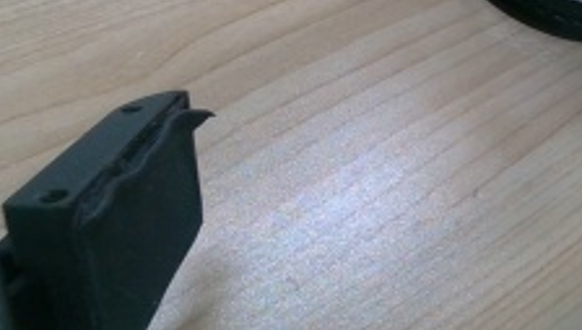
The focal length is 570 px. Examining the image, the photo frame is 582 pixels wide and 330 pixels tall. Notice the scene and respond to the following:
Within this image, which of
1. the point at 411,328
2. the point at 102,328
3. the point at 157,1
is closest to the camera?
the point at 102,328

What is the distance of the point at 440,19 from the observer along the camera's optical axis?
16.2 centimetres

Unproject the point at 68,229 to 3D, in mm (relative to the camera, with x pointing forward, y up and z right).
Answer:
(70, -7, -25)

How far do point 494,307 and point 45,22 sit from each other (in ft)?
0.442

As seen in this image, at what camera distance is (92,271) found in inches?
2.84

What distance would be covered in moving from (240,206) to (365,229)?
0.096 feet

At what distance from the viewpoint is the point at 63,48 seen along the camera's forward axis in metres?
0.154

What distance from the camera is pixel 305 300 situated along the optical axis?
12.4 centimetres

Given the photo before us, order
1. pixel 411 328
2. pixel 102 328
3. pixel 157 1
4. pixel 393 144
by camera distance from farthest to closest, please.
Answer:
pixel 157 1, pixel 393 144, pixel 411 328, pixel 102 328

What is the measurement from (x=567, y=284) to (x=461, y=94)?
56 mm

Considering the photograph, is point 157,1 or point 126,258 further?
point 157,1

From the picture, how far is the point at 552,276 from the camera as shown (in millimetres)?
125

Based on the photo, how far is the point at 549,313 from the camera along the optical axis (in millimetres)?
121

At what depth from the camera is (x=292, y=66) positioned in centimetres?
15.3

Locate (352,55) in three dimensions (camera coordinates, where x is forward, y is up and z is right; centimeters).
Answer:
(15.5, 3.0, 1.7)

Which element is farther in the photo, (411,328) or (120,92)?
(120,92)

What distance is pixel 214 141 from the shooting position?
14.2 centimetres

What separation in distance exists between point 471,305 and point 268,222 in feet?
0.161

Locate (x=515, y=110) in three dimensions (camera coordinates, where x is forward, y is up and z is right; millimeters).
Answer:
(147, 15, 62)

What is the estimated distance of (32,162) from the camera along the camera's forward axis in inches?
5.47

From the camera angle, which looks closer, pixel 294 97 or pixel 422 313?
pixel 422 313

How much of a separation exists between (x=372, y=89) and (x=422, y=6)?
36 mm
